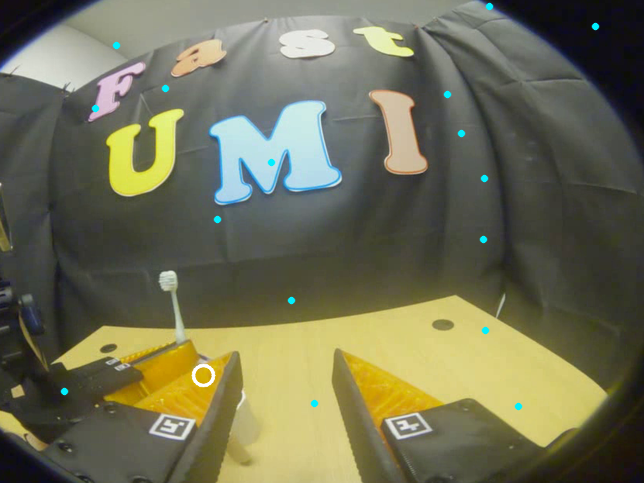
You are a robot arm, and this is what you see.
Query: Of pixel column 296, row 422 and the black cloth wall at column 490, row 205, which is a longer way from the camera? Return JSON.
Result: {"estimate": "black cloth wall at column 490, row 205"}
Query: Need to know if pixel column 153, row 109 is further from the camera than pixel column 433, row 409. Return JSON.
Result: {"estimate": true}
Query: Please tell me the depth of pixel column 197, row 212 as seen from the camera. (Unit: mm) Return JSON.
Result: {"estimate_mm": 617}
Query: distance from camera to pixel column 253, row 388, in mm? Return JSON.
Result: {"estimate_mm": 331}
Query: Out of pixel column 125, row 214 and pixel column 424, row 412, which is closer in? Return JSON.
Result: {"estimate": "pixel column 424, row 412"}
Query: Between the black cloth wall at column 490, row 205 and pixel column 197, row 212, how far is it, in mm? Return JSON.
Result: {"estimate_mm": 860}
